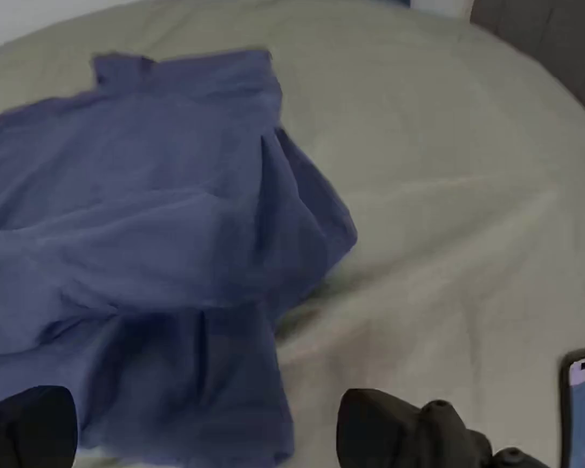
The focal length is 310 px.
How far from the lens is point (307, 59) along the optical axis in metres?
0.31

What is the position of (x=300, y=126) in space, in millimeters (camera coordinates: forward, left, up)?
(235, -9, 84)

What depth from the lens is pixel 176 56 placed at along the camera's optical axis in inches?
11.89

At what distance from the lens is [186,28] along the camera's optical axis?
14.30 inches

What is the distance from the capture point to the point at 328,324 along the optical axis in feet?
0.50

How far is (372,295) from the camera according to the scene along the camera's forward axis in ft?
0.54

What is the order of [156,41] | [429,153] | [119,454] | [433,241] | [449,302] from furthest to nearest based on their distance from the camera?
[156,41]
[429,153]
[433,241]
[449,302]
[119,454]

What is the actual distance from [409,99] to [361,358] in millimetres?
245

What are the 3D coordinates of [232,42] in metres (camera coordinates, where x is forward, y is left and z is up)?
(0.326, 0.060, 0.235)

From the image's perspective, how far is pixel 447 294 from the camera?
0.553ft

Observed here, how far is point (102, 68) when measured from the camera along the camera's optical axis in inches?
10.59

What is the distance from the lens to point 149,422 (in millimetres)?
107

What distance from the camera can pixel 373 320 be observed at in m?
0.16

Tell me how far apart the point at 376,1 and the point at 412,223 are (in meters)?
0.58

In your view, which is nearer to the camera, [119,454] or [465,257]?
[119,454]

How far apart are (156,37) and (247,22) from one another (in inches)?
5.21

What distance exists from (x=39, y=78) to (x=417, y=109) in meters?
0.47

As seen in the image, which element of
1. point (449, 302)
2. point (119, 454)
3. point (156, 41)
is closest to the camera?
point (119, 454)

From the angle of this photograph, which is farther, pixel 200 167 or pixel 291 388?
pixel 200 167

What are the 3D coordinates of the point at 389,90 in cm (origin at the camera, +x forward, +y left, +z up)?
(28.1, -10.3, 13.9)

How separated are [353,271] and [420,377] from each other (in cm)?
6.8

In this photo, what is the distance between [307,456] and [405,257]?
0.393 ft

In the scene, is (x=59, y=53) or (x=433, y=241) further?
(x=59, y=53)
